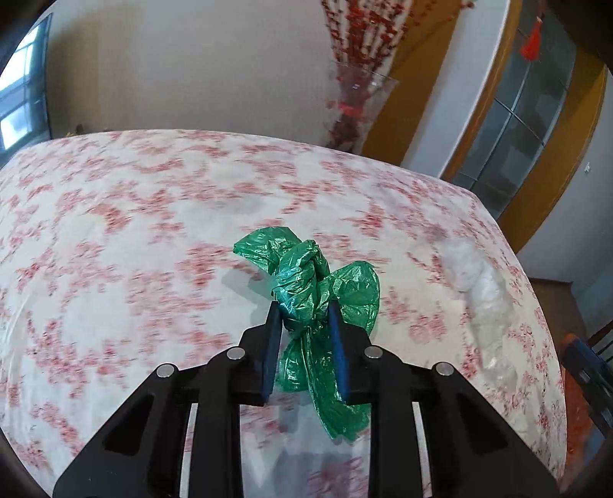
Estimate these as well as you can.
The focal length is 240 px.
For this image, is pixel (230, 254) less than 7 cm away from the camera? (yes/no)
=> No.
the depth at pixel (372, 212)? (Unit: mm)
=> 247 mm.
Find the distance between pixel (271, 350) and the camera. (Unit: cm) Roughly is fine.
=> 8 cm.
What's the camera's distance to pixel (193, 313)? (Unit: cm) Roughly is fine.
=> 13 cm.
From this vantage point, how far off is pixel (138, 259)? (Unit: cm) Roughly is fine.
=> 15 cm.
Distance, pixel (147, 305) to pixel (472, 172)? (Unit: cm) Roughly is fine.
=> 153 cm.
